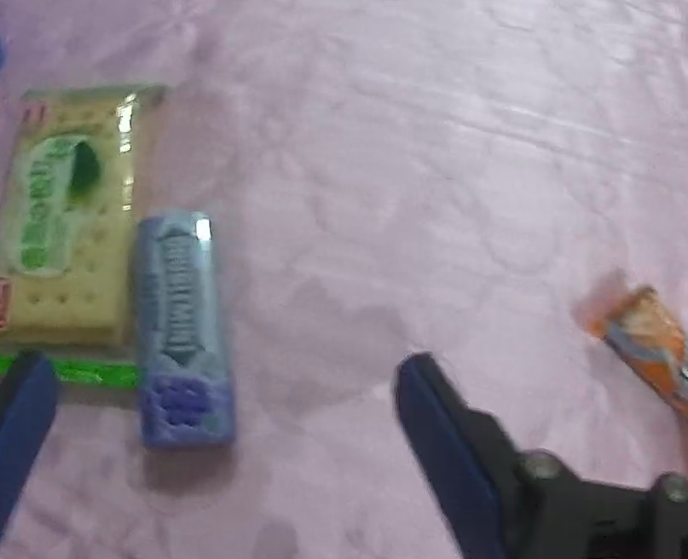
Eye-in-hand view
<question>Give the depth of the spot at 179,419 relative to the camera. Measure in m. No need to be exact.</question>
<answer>0.14 meters</answer>
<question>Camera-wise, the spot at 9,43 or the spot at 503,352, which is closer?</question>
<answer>the spot at 503,352</answer>
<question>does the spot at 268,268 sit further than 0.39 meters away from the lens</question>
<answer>no</answer>
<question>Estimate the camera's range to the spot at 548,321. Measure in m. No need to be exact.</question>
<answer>0.19 meters</answer>
